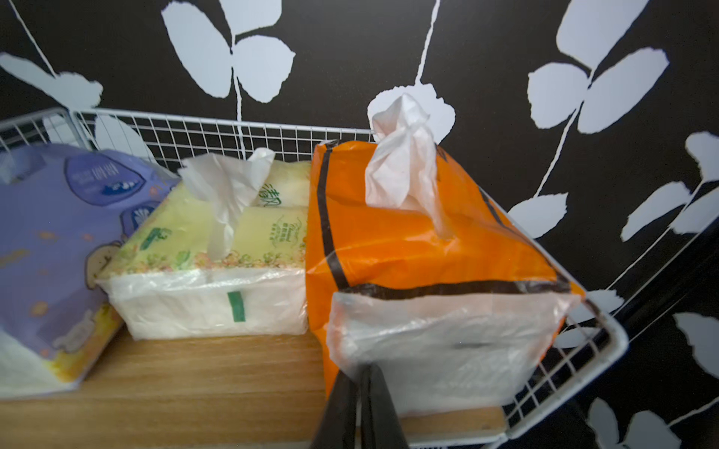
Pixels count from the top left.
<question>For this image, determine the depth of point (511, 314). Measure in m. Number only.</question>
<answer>0.08</answer>
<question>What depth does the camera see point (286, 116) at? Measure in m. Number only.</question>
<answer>0.31</answer>
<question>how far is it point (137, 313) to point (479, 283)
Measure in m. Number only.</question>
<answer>0.15</answer>
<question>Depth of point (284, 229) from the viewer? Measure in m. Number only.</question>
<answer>0.13</answer>
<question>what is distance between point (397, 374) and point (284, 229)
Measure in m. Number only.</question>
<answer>0.08</answer>
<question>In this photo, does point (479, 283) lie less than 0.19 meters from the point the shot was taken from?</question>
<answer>Yes.</answer>
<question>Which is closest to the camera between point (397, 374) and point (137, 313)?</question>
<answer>point (397, 374)</answer>
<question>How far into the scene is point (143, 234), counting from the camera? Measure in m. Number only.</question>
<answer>0.12</answer>
